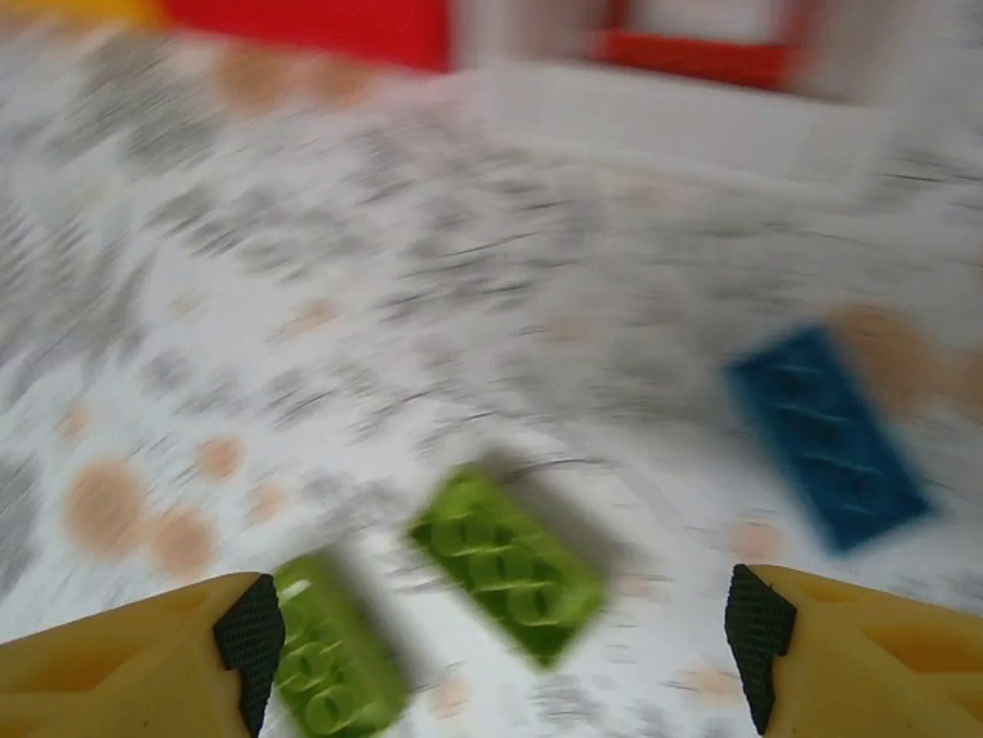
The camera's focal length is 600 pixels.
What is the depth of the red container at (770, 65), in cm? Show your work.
Real size ≈ 6.0 cm
Opposite edges: (601, 45), (805, 45)
Apparent size = 805 − 601 = 204 px
Depth = focal length × real size ÷ apparent size = 600 × 6.0 ÷ 204 = 17.6 cm
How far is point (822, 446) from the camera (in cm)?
17.0
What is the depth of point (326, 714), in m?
0.20
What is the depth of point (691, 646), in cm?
19.3
